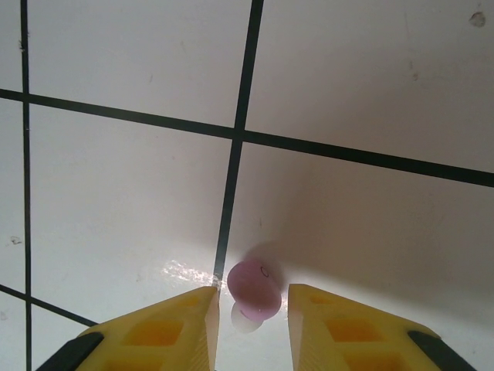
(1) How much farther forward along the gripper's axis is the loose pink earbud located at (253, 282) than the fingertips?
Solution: 0.5 in
